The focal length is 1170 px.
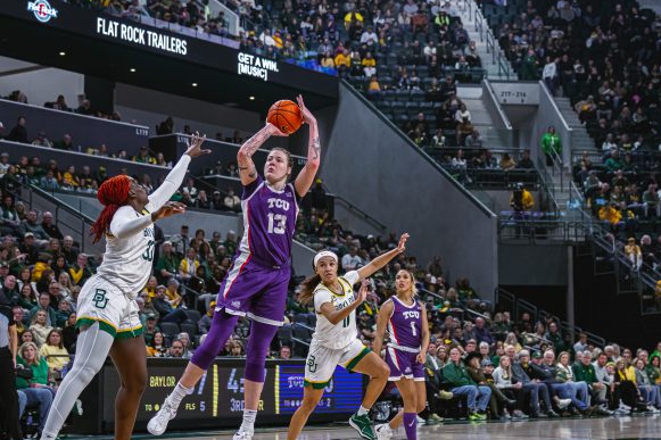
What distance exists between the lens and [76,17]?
2594 cm

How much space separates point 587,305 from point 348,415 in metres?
12.0

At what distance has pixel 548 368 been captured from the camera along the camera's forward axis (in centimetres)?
2183

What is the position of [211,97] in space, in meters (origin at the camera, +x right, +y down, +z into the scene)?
(-3.35, -3.44, 32.73)

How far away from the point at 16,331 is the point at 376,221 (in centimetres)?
1918

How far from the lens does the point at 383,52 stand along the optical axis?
34771mm

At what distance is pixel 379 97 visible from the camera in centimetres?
3290

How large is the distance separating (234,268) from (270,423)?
9.29m

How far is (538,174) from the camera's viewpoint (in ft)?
103

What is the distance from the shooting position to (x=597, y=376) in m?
22.5

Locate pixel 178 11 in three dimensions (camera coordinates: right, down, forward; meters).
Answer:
(-3.84, -5.24, 29.40)

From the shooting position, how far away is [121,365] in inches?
273

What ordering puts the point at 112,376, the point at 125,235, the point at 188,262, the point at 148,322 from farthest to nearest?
the point at 188,262 > the point at 148,322 > the point at 112,376 > the point at 125,235

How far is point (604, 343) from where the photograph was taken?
1084 inches

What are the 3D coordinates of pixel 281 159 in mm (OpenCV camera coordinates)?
(-356, -438, 8490)

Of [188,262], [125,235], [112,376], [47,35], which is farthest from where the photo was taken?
[47,35]

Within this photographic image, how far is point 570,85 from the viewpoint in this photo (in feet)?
116

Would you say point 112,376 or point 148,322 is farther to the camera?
point 148,322

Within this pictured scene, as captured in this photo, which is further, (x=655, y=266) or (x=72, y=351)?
(x=655, y=266)

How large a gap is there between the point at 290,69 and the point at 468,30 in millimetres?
9283

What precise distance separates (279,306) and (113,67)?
72.5 ft

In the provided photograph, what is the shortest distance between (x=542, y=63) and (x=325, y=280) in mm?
28021

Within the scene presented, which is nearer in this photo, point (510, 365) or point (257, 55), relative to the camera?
point (510, 365)
